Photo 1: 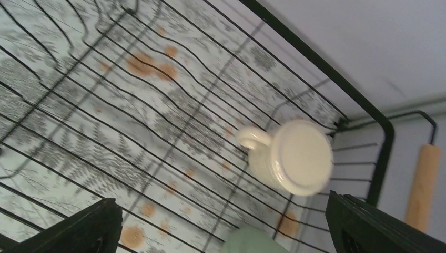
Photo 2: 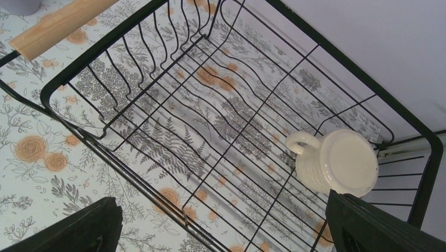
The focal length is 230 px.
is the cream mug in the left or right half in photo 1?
right
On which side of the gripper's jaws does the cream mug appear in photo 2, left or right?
right
